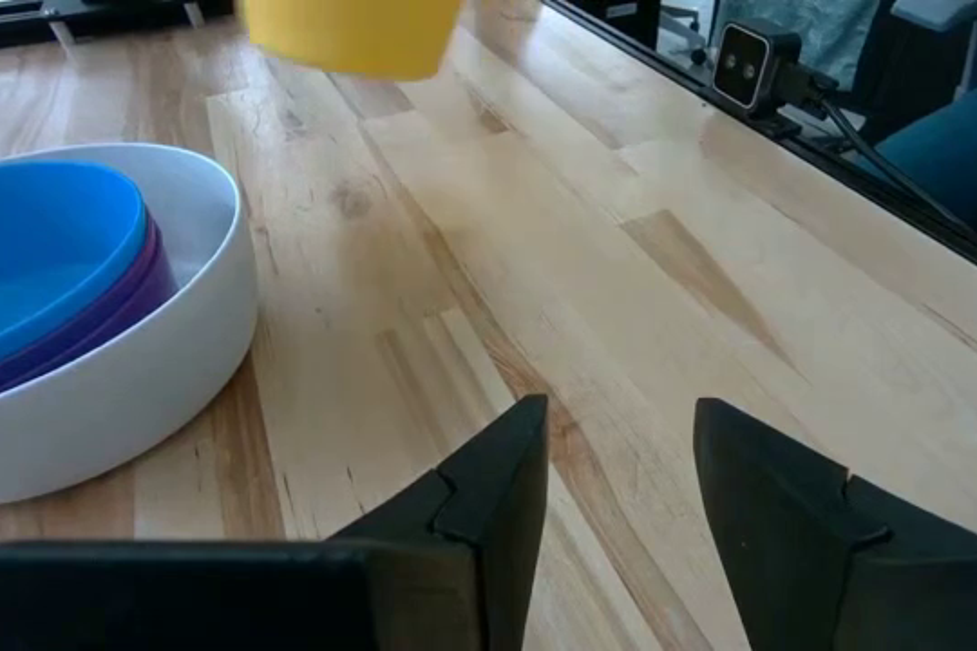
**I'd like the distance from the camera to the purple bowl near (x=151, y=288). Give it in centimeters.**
20.9 cm

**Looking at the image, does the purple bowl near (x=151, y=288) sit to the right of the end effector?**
no

